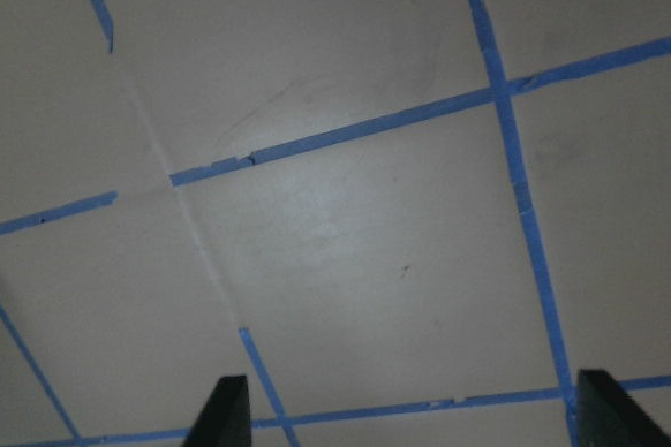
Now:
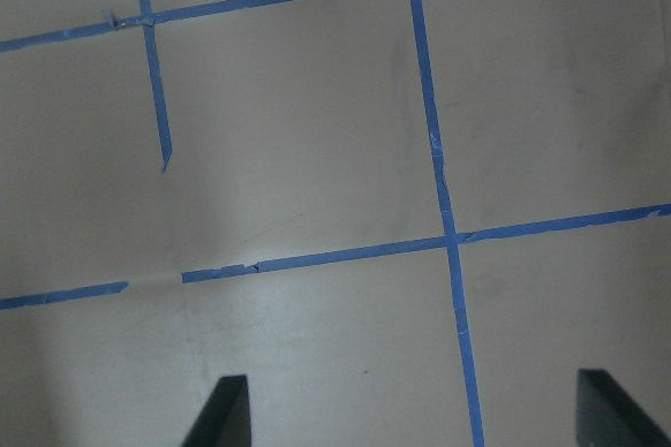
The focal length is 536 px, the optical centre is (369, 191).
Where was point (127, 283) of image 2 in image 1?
[116, 193]
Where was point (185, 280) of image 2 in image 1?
[175, 183]
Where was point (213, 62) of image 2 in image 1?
out of view
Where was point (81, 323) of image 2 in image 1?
[83, 240]
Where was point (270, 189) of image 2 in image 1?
[245, 55]
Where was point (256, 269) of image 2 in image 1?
[252, 160]
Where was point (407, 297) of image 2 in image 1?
[447, 175]
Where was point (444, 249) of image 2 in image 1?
[491, 105]
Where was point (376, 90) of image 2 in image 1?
out of view
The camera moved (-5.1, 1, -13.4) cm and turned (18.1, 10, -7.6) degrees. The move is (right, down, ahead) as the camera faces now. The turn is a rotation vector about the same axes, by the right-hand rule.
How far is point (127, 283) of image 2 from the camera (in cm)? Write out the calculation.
Same point in image 1: (116, 193)
Lens distortion: small
Corrected for the turn = (116, 193) rotated by (-18.1, -10, 7.6) degrees = (-36, 331)
Disparity in x = -36 - 127 = -163 px
Pixels from centre = -36 - 369 = -405 px
Depth = (focal length * move right - pixels from centre * move ahead) / disparity = (536 * (-5.1) - (-405) * (-13.4)) / (-163) = (-2733.6 - 5427) / (-163) = -8160.6 / (-163) = 50.1 cm
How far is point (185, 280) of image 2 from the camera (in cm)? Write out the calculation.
Same point in image 1: (175, 183)
Lens distortion: small
Corrected for the turn = (175, 183) rotated by (-18.1, -10, 7.6) degrees = (41, 328)
Disparity in x = 41 - 185 = -144 px
Pixels from centre = 41 - 369 = -328 px
Depth = (focal length * move right - pixels from centre * move ahead) / disparity = (536 * (-5.1) - (-328) * (-13.4)) / (-144) = (-2733.6 - 4395.2) / (-144) = -7128.8 / (-144) = 49.5 cm
